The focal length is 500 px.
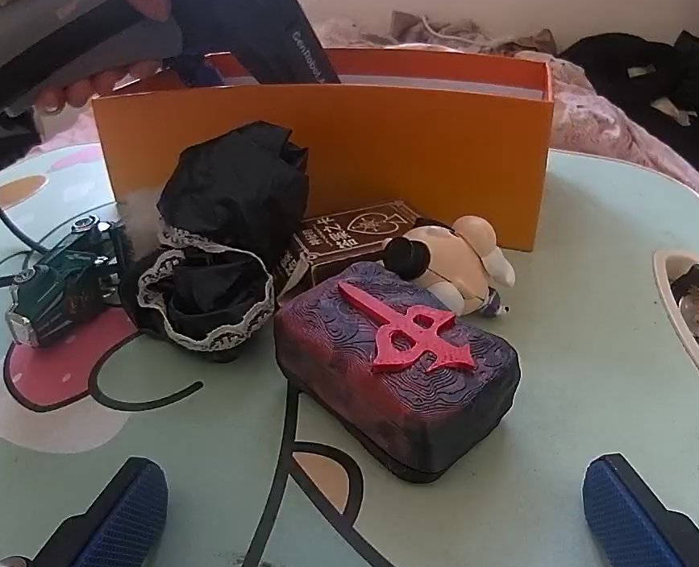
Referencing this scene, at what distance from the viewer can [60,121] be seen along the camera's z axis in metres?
1.365

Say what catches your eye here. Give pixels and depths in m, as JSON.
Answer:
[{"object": "cream figurine", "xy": [459, 256], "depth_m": 0.147}, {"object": "red-and-dark patterned case", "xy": [398, 373], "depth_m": 0.111}, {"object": "orange box", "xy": [326, 143], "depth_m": 0.208}, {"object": "green toy car", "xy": [64, 288], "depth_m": 0.164}, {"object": "brown card box", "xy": [346, 244], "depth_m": 0.174}]

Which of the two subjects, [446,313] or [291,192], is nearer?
[446,313]

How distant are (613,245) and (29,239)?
12.46 inches

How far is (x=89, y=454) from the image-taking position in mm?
125

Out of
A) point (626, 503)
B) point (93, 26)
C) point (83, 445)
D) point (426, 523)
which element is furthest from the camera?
point (93, 26)

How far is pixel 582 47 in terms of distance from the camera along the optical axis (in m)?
1.105

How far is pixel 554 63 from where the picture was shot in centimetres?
101.3

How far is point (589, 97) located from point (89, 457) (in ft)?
3.081

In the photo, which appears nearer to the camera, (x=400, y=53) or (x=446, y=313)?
(x=446, y=313)

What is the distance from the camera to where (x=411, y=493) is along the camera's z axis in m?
0.113

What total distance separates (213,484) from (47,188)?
1.031 ft

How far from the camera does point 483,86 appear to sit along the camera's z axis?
28.9cm

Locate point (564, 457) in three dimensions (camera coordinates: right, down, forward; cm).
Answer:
(5.7, 4.6, 11.8)

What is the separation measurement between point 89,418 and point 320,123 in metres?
0.145

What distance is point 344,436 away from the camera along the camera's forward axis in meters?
0.129

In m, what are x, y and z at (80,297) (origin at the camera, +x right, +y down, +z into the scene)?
(-0.105, 0.004, 0.174)

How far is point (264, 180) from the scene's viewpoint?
0.539 feet
